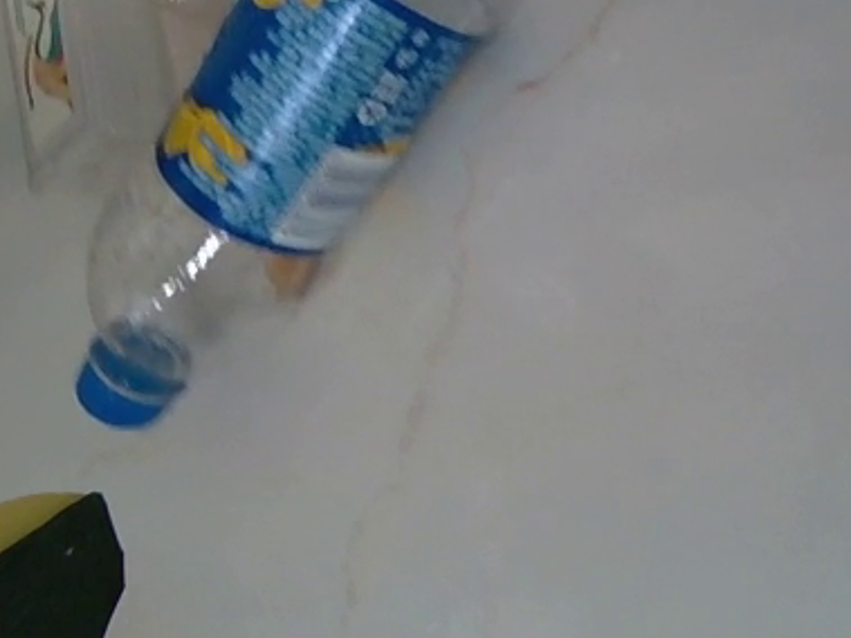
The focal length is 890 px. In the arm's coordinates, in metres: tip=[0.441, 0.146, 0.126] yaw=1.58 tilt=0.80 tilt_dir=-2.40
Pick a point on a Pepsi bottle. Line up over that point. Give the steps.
Pepsi bottle: at (326, 79)
Going straight down, the gripper lands at: (843, 428)
Gap right in the image: about -0.101 m
Gap up in the image: about 0.077 m
Image right, in the arm's axes = (cos(yaw), sin(yaw)) = (cos(1.58), sin(1.58)) = (-0.009, 1.000)
Image up, in the arm's axes = (-sin(yaw), cos(yaw)) = (-1.000, -0.009)
Move = gap right * image right + gap up * image up = -0.101 * (-0.009, 1.000) + 0.077 * (-1.000, -0.009) = (-0.076, -0.102) m
Target = tip + move = (0.441, 0.146) + (-0.076, -0.102) = (0.365, 0.044) m
Distance to move = sqrt((-0.076)^2 + (-0.102)^2) = 0.127 m
Lined up before the move (within 0.02 m)? 0.127 >= 0.02, so no
